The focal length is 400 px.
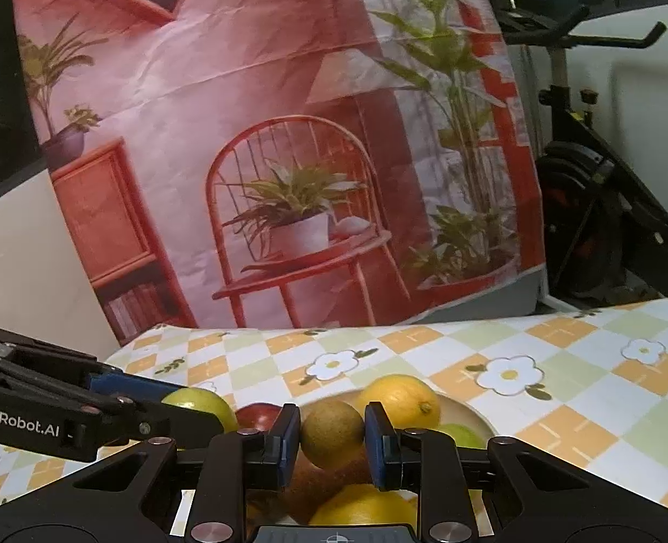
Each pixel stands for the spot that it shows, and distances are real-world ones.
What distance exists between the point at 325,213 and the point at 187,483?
89.7 centimetres

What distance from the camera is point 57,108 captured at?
73.4 cm

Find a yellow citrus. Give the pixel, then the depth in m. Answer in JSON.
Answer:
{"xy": [364, 506], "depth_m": 0.137}

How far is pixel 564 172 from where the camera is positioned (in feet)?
3.41

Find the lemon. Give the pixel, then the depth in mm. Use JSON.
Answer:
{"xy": [404, 401], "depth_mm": 218}

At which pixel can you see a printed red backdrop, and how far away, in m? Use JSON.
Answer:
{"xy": [269, 129], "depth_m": 0.884}

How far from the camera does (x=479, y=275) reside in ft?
3.62

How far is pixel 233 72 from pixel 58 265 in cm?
81.4

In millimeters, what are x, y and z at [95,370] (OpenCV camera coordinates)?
(-127, 49, 183)

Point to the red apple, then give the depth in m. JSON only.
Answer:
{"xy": [258, 417], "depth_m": 0.228}

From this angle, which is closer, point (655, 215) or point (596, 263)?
point (655, 215)

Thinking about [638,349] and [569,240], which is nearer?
[638,349]

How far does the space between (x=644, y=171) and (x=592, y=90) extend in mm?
361

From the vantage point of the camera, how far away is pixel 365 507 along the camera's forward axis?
137 mm

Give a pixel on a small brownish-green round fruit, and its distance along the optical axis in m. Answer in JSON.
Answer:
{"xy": [333, 441], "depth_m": 0.128}

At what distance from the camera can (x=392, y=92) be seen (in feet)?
3.07

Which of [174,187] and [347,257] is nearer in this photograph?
[174,187]

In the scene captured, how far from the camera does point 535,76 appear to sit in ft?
3.42

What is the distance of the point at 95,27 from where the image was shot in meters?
0.71

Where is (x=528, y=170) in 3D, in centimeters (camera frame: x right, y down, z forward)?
(56.1, -30.6, 106.1)

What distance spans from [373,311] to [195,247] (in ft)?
1.55

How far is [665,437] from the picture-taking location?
0.17 m
